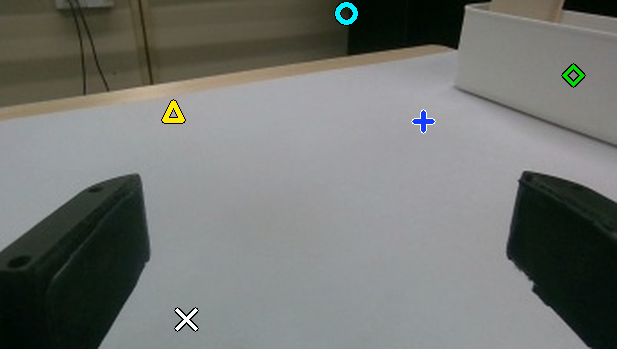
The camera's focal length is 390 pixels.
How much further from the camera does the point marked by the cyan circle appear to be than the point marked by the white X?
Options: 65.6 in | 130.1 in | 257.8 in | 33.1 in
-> 65.6 in
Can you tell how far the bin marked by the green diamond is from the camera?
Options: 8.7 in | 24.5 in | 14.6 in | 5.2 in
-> 14.6 in
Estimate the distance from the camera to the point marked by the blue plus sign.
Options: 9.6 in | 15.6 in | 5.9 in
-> 15.6 in
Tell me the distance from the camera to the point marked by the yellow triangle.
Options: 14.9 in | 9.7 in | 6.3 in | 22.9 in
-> 14.9 in
